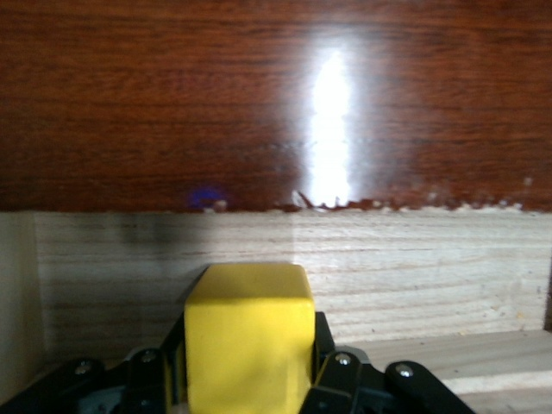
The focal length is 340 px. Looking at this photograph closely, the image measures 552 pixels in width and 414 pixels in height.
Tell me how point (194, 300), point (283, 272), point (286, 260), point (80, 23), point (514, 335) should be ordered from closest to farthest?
1. point (80, 23)
2. point (194, 300)
3. point (283, 272)
4. point (286, 260)
5. point (514, 335)

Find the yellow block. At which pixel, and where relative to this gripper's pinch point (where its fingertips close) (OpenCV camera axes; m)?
(250,332), offset (0.000, -0.012, -0.037)

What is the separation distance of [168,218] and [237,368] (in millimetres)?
84

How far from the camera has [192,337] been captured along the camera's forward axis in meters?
0.126

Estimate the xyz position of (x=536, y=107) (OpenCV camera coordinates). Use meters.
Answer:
(0.079, -0.031, 0.101)

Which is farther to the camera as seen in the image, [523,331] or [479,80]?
[523,331]

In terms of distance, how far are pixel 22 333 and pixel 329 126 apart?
168mm

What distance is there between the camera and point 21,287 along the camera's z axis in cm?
15.4

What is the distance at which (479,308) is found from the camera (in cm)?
20.8

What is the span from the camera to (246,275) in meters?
0.157

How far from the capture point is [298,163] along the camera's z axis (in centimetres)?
9.2

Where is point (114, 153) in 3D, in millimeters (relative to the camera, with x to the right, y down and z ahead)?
(-42, -14, 85)

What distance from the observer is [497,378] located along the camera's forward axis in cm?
17.4

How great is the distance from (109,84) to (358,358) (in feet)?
0.368

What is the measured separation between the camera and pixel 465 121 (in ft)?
0.321

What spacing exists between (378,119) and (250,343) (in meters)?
0.092

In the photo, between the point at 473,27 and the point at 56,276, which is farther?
the point at 56,276

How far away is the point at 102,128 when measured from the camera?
3.31 inches
